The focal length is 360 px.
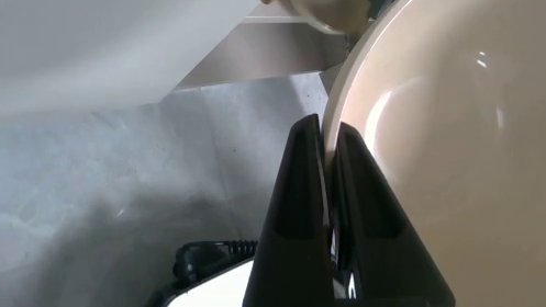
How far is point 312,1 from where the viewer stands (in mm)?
451

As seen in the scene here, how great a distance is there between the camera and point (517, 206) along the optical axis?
16.1cm

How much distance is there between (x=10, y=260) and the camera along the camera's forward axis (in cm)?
56.9

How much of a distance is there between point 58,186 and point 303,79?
560 millimetres

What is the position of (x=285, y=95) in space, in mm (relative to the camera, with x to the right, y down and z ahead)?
(30, -137, 850)

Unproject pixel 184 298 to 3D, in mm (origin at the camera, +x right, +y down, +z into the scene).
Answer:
(-115, 190, 478)

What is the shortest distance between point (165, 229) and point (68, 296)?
0.597ft

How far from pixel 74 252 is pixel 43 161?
15.8cm

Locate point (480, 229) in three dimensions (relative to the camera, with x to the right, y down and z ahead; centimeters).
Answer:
(9.8, 3.6, 16.2)

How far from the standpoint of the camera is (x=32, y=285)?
1.918 ft

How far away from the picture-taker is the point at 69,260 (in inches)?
24.14

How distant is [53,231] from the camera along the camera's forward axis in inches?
23.64

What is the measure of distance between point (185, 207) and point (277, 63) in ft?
1.134

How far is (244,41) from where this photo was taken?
69.3 centimetres

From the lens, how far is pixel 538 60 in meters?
0.145

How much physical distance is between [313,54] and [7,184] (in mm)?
601

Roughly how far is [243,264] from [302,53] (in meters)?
0.462

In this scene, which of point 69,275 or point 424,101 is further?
point 69,275

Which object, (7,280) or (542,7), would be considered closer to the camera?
(542,7)

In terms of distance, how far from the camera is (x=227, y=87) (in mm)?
773
